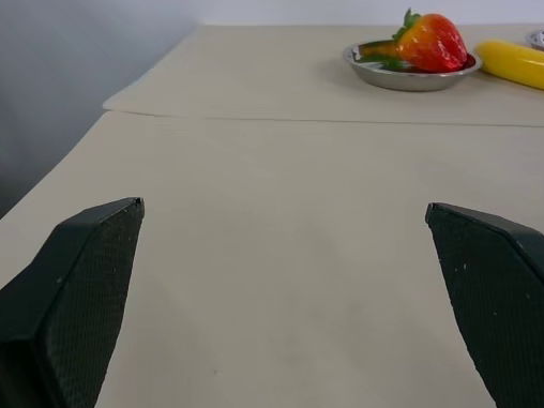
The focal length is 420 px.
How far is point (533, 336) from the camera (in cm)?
6.6
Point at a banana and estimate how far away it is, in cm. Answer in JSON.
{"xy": [539, 68], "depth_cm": 42.8}
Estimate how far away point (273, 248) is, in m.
0.224
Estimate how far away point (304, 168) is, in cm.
29.8
